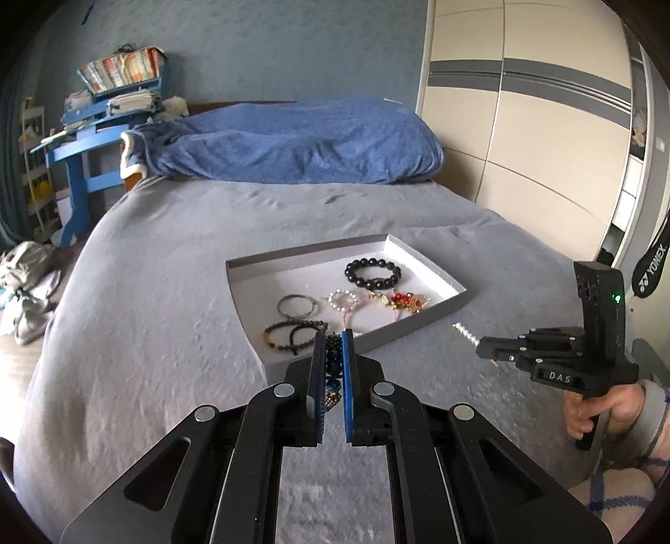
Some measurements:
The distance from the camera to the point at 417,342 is 0.30m.
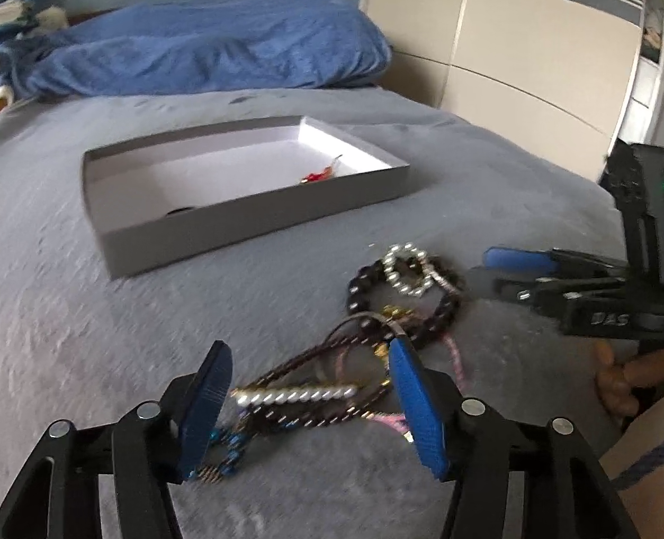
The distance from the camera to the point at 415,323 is 0.19m.
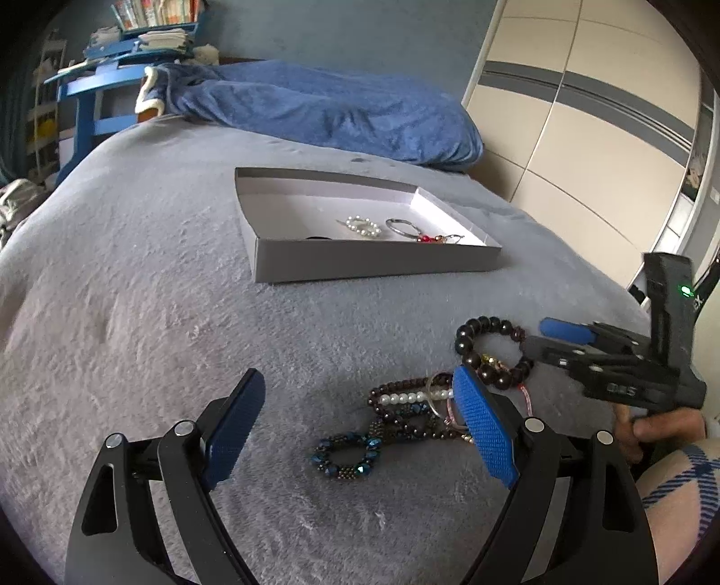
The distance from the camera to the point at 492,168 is 1.57m.
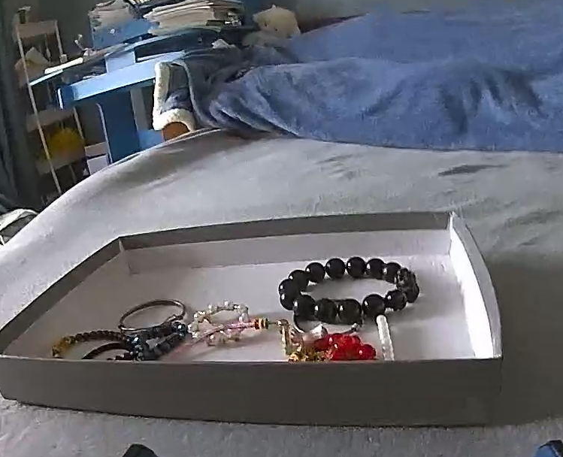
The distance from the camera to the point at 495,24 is 1.00m.
